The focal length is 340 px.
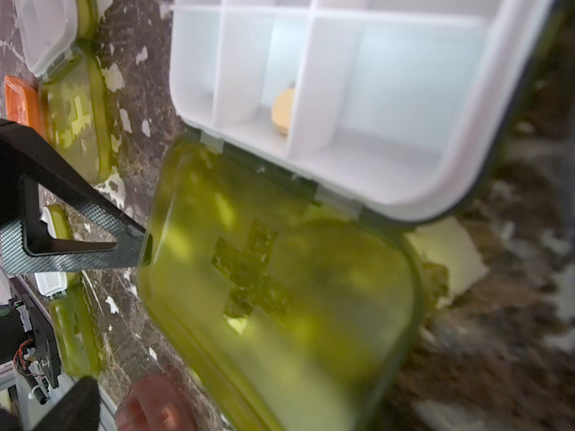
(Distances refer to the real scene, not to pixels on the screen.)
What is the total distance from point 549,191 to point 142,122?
148mm

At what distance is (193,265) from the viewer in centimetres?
14.6

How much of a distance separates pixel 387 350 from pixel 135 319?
0.160 meters

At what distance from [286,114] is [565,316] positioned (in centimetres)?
6.9

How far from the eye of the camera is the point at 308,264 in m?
0.109

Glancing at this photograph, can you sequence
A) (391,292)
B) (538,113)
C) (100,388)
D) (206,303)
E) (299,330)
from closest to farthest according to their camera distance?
(538,113) < (391,292) < (299,330) < (206,303) < (100,388)

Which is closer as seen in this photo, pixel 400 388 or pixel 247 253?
pixel 400 388

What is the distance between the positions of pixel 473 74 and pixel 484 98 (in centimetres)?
1.2

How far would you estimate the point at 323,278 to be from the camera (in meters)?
0.106

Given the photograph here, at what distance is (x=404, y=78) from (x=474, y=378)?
65 mm

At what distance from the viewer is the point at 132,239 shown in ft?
0.442

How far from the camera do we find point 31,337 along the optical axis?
0.373 metres

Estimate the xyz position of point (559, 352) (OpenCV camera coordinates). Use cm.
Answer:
(5.1, 2.5, 7.8)

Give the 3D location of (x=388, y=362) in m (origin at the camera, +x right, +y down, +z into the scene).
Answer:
(0.026, 0.037, 0.100)

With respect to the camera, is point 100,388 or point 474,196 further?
point 100,388

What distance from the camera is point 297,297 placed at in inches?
4.48

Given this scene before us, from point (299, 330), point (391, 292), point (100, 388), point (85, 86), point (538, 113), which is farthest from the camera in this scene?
point (100, 388)

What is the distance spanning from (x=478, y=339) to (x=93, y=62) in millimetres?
198

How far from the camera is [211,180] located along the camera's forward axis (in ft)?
0.420

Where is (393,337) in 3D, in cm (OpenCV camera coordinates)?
(2.7, 3.0, 9.8)

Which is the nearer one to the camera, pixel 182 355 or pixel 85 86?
pixel 182 355

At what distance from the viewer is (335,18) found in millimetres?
73

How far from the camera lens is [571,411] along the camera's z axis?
7.9 cm
